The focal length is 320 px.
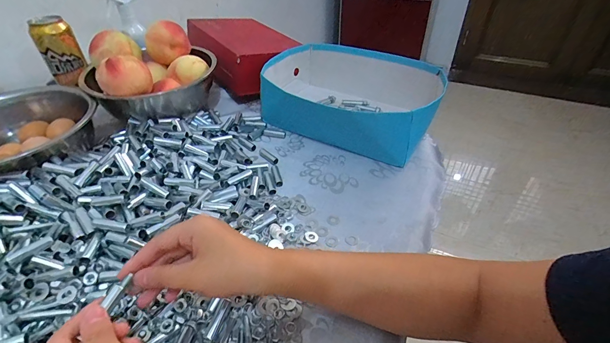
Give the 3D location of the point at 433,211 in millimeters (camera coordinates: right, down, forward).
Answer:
(179, 56, 439)

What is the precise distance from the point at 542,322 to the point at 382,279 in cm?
13.1

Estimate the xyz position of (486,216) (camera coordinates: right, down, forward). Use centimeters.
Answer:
(82.9, 20.8, 144.2)

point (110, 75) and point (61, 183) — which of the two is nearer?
point (61, 183)

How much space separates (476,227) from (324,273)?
135.4 cm

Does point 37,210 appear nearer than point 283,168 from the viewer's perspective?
Yes

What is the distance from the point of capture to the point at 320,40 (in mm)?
2465

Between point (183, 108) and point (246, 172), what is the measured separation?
8.18 inches

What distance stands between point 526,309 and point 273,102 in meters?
0.450

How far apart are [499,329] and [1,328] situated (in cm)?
43.7

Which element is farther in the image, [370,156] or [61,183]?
[370,156]

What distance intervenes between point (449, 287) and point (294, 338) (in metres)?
0.155

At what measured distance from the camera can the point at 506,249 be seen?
1.337m

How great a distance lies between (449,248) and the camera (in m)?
1.373

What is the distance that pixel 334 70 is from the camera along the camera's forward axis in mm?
701

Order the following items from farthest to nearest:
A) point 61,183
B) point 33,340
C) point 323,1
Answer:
point 323,1
point 61,183
point 33,340

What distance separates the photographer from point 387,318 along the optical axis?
0.963ft

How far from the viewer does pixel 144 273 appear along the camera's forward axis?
0.881 ft

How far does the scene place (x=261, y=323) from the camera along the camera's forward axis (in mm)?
314

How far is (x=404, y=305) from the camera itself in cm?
29.2

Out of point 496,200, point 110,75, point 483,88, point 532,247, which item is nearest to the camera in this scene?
point 110,75

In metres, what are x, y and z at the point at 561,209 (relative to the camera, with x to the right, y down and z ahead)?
(1.185, 0.175, 1.456)

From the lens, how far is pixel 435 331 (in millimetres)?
294
